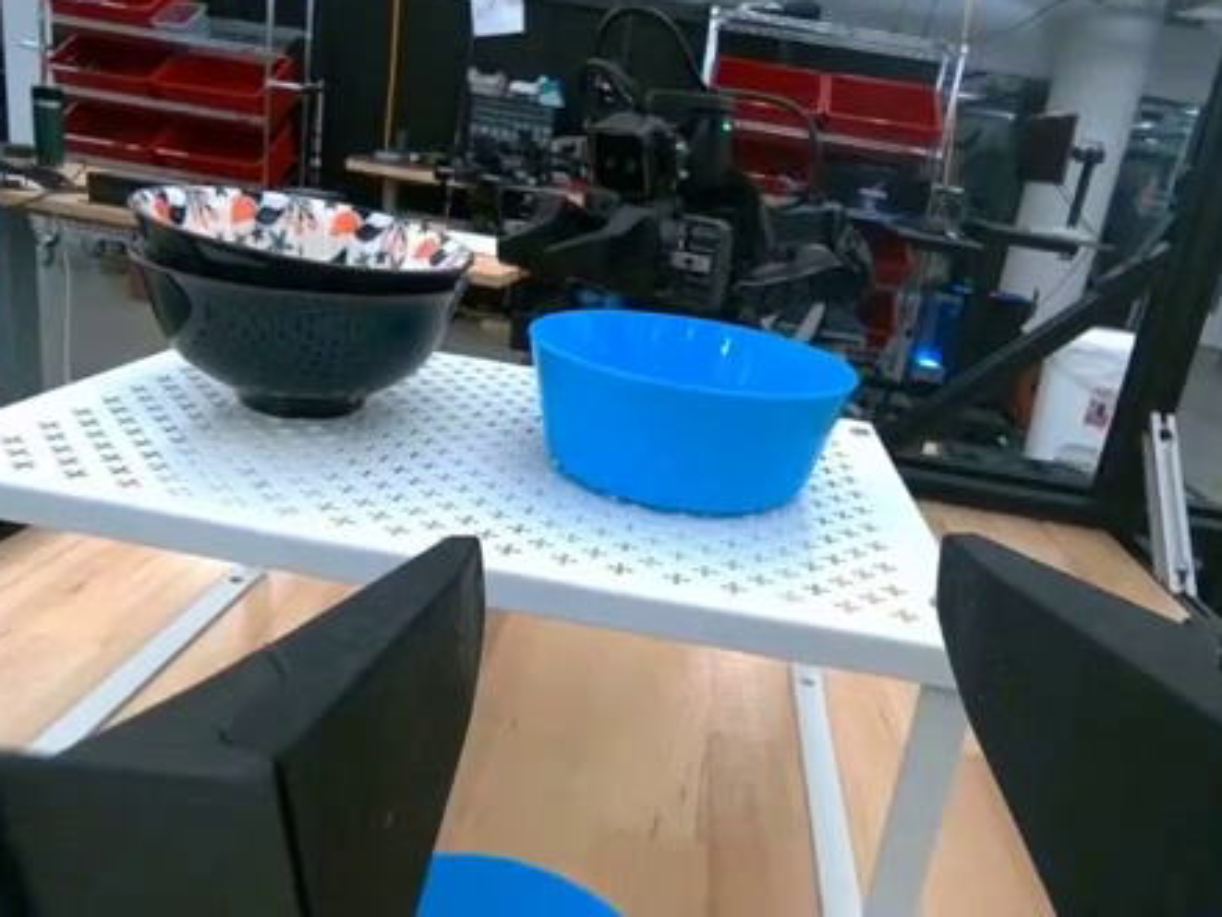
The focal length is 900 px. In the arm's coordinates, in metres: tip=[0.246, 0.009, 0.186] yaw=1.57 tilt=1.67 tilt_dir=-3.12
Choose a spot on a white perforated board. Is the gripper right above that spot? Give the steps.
White perforated board: at (128, 458)
Where the gripper would land: below the image
Gap right in the image: about -0.159 m
Gap up in the image: about 0.158 m
Image right, in the arm's axes = (cos(yaw), sin(yaw)) = (cos(1.57), sin(1.57)) = (0.001, 1.000)
Image up, in the arm's axes = (-sin(yaw), cos(yaw)) = (-1.000, 0.001)
Move = gap right * image right + gap up * image up = -0.159 * (0.001, 1.000) + 0.158 * (-1.000, 0.001) = (-0.158, -0.159) m
Goal = tip + move = (0.246, 0.009) + (-0.158, -0.159) = (0.088, -0.150) m
Distance to move = sqrt((-0.158)^2 + (-0.159)^2) = 0.224 m
Lined up (within 0.02 m)? 0.224 >= 0.02, so no
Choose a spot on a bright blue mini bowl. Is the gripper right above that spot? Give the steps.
Bright blue mini bowl: at (691, 405)
Where the gripper would land: below the image
Gap right in the image: about 0.007 m
Gap up in the image: about 0.165 m
Image right, in the arm's axes = (cos(yaw), sin(yaw)) = (cos(1.57), sin(1.57)) = (0.001, 1.000)
Image up, in the arm's axes = (-sin(yaw), cos(yaw)) = (-1.000, 0.001)
Move = gap right * image right + gap up * image up = 0.007 * (0.001, 1.000) + 0.165 * (-1.000, 0.001) = (-0.165, 0.007) m
Goal = tip + move = (0.246, 0.009) + (-0.165, 0.007) = (0.081, 0.016) m
Distance to move = sqrt((-0.165)^2 + 0.007^2) = 0.165 m
Lined up (within 0.02 m)? 0.165 >= 0.02, so no
